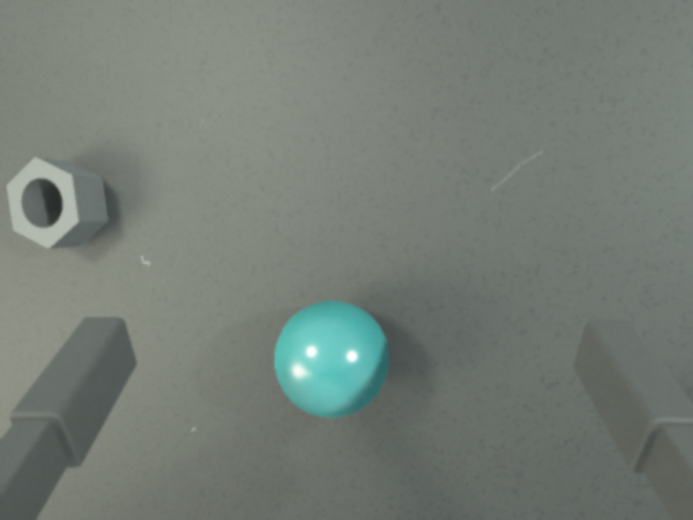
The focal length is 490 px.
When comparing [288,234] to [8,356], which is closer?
[288,234]

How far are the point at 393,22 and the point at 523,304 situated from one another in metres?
0.111

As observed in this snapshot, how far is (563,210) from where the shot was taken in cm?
16.9

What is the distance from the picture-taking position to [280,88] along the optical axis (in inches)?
7.43

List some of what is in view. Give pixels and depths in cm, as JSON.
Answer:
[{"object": "ball", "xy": [332, 359], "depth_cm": 15.3}, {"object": "nut", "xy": [41, 203], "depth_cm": 21.0}]

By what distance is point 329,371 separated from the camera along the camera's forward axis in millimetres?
152

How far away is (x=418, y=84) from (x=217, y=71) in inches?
3.13

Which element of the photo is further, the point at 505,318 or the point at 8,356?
the point at 8,356

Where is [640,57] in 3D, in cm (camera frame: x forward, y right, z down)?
(16.0, 9.5, -6.6)

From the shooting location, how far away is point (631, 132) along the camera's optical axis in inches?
6.39

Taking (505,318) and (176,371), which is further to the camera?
(176,371)

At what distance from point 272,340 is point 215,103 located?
0.318 ft

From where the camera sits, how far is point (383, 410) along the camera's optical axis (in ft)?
0.624

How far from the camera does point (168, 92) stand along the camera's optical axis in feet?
0.655

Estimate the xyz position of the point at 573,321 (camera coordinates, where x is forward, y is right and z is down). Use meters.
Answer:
(0.171, 0.079, 0.021)

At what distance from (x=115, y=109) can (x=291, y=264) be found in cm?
10.0

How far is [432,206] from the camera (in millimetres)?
179

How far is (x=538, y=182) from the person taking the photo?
0.170 metres
